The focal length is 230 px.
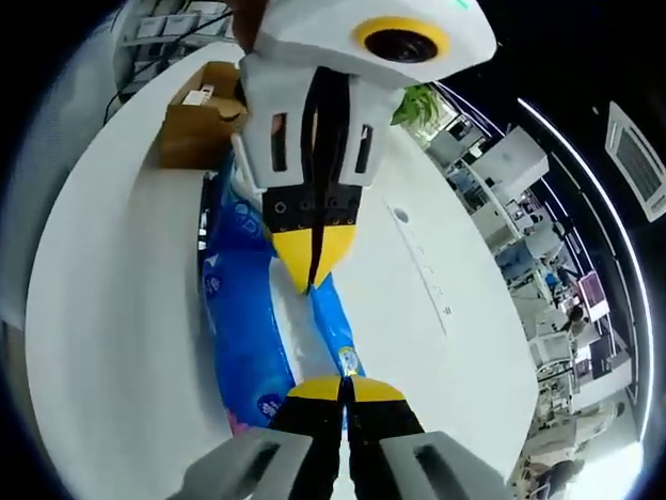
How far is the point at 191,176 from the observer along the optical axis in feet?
0.765

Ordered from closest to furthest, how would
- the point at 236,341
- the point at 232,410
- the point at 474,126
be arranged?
the point at 232,410, the point at 236,341, the point at 474,126

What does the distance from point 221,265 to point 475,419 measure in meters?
0.425

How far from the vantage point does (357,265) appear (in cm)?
29.5

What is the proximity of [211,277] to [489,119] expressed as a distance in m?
6.611

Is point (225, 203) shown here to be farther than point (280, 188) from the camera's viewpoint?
Yes

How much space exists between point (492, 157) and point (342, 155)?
5764mm

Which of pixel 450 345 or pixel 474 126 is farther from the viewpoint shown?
pixel 474 126

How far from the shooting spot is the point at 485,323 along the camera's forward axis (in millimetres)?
416

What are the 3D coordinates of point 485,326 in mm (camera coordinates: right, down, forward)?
(348, 169, 410)

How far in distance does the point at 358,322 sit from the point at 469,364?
248mm

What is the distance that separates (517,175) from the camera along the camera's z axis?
3597 mm

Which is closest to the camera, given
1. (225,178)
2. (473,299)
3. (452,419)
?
(225,178)

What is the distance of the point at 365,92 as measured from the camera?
8.7cm

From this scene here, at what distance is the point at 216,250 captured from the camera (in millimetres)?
168

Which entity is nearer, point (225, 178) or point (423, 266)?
point (225, 178)

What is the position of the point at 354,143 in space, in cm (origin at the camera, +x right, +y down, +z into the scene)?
(1.0, -5.2, 10.1)

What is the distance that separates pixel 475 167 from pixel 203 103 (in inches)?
222.64

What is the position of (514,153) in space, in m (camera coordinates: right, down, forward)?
(4.074, -2.364, 3.557)

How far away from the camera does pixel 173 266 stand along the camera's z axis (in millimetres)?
170

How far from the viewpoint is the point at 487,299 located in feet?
1.605

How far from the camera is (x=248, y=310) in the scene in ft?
0.412

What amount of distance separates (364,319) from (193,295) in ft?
0.605
